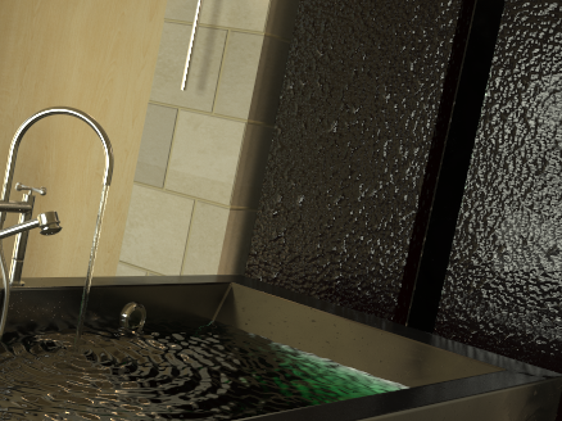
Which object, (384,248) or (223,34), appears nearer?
(384,248)

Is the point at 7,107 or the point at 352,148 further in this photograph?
the point at 7,107

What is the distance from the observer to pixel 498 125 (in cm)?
353

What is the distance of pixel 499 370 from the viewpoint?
3024 mm

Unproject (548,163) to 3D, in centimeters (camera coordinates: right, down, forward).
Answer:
(77, -14, 344)

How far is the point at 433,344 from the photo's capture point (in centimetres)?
315

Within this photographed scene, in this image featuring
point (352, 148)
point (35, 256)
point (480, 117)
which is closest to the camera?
point (480, 117)

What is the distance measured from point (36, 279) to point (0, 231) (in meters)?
0.32

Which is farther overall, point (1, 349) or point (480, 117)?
point (480, 117)

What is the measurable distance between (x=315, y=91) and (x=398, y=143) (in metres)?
0.36

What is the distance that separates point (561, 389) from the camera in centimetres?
311

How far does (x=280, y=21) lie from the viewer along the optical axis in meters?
4.04

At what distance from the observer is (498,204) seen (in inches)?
138

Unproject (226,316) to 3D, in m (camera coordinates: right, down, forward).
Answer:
(-0.16, 0.32, 3.43)

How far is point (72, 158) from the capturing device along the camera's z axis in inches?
192

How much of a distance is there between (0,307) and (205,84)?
1.62 m

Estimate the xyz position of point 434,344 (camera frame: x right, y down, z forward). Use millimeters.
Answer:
(408, 361, 3156)

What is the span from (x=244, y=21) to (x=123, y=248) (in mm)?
973

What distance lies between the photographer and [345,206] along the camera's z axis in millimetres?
3795

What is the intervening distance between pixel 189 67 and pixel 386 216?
0.89m

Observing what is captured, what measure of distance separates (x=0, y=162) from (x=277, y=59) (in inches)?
66.4

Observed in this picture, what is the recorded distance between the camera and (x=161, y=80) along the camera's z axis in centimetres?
421

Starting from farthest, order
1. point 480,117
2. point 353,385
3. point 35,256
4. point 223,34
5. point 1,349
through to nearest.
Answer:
1. point 35,256
2. point 223,34
3. point 480,117
4. point 353,385
5. point 1,349
